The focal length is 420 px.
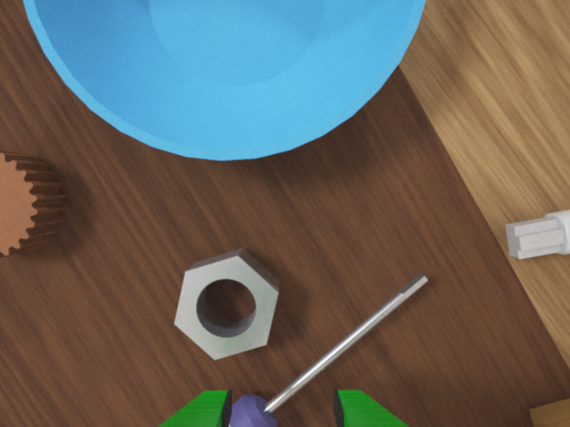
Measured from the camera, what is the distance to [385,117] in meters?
0.154

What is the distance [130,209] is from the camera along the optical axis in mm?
158

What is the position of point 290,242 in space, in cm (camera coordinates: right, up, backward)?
(0.2, -1.1, -15.8)

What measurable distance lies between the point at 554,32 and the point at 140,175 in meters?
0.159

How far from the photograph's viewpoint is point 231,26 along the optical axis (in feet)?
0.486

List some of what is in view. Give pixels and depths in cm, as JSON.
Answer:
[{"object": "screwdriver", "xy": [263, 411], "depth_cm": 15.1}, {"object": "nut", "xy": [217, 328], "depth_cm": 15.0}]

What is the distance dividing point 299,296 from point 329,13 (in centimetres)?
10.2

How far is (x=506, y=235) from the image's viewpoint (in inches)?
6.22

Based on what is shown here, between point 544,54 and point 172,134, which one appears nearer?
point 172,134

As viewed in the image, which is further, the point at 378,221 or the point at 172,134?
the point at 378,221

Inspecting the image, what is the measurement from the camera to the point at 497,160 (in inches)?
6.14

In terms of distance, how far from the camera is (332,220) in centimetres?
15.8

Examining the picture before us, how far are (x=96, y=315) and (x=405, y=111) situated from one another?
13.9cm

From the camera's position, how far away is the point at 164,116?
0.440 feet

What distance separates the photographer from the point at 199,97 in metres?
0.146

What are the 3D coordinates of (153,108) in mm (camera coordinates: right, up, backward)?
(-42, 33, -135)

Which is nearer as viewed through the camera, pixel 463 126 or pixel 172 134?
pixel 172 134

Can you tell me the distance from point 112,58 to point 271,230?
78mm
